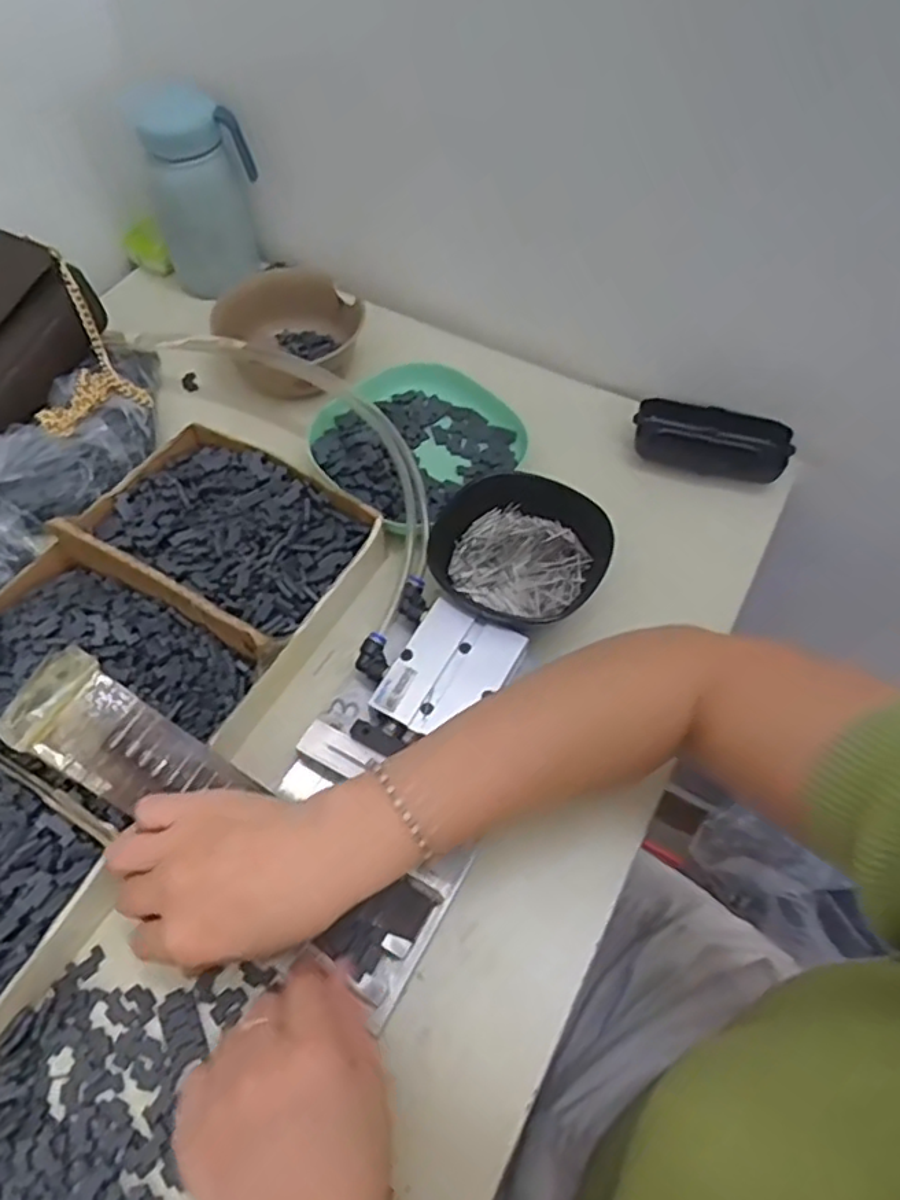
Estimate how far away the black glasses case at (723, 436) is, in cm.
57.6
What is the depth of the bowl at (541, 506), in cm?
49.9
